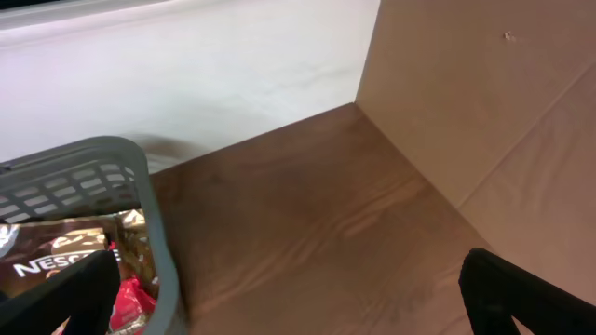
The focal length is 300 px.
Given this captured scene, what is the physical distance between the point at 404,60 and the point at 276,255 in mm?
511

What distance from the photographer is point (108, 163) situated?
0.442m

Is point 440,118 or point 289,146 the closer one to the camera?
point 440,118

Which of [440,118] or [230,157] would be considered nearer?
[440,118]

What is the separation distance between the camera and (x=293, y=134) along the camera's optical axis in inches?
32.46

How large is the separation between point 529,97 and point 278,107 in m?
0.515

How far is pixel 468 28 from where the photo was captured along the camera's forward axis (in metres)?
0.518

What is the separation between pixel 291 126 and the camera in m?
0.842

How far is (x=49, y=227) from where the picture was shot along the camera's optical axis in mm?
413

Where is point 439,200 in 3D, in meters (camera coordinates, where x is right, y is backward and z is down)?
(0.339, -0.709, 0.081)

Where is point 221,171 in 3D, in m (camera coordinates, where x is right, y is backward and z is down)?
(-0.181, -0.740, 0.014)

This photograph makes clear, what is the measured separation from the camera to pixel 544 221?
52.0cm

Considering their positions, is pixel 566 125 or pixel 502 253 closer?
pixel 566 125

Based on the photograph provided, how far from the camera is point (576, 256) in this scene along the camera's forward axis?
0.493 metres

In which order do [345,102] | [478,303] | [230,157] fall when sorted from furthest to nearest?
[345,102] → [230,157] → [478,303]

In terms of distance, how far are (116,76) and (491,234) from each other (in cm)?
79.7

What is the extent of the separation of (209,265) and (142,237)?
0.202 metres

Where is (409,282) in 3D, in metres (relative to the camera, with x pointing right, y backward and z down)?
(0.224, -0.591, 0.229)

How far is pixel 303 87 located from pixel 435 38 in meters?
0.315

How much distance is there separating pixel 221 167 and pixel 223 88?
0.195 meters

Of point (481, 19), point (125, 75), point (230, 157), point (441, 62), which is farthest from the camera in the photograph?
point (230, 157)

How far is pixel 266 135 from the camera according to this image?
81.9 cm

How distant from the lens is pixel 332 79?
2.609 feet
